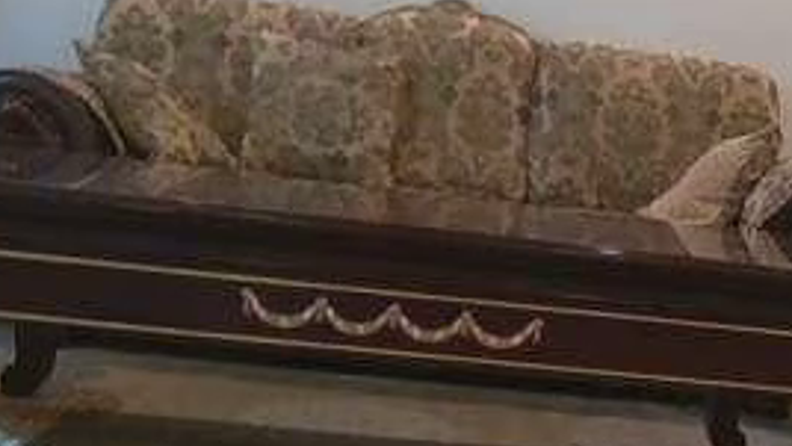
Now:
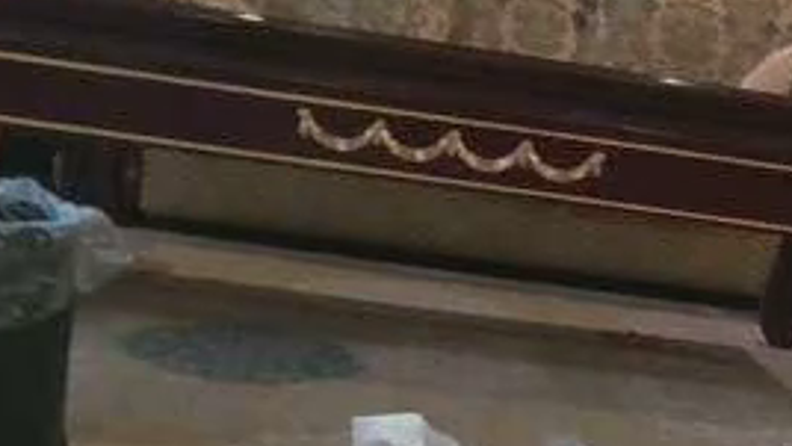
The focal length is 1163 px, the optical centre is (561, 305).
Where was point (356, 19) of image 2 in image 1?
[301, 127]
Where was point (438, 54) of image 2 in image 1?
[377, 233]
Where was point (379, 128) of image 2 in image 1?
[322, 305]
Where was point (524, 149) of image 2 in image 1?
[464, 319]
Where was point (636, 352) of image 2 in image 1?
out of view
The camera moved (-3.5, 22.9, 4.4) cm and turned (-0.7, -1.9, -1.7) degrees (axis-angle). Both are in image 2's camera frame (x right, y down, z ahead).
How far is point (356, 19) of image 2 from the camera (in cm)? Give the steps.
In image 1: (301, 127)
Lens distortion: small
Corrected for the turn = (301, 127) rotated by (0.7, 1.9, 1.7) degrees = (346, 107)
Disparity in y = 107 - 19 = 88 px
Pixels from centre = 107 - 305 = -198 px
Depth = (focal length * move down - pixels from centre * move ahead) / disparity = (1163 * 22.9 - (-198) * 4.4) / 88 = (26632.7 - (-871.2)) / 88 = 27503.9 / 88 = 312.5 cm
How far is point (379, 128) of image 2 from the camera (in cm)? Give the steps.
In image 1: (322, 305)
Lens distortion: small
Corrected for the turn = (322, 305) rotated by (0.7, 1.9, 1.7) degrees = (362, 284)
Disparity in y = 284 - 128 = 156 px
Pixels from centre = 284 - 305 = -21 px
Depth = (focal length * move down - pixels from centre * move ahead) / disparity = (1163 * 22.9 - (-21) * 4.4) / 156 = (26632.7 - (-92.4)) / 156 = 26725.1 / 156 = 171.3 cm
